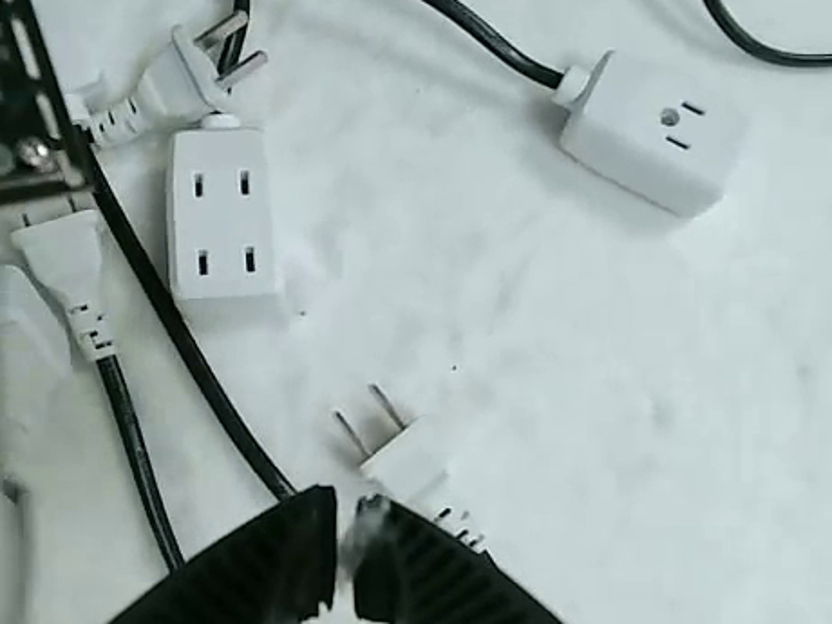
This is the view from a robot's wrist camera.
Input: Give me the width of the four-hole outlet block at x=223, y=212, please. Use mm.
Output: about 27 millimeters
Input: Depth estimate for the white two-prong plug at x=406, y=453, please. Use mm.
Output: about 217 millimeters
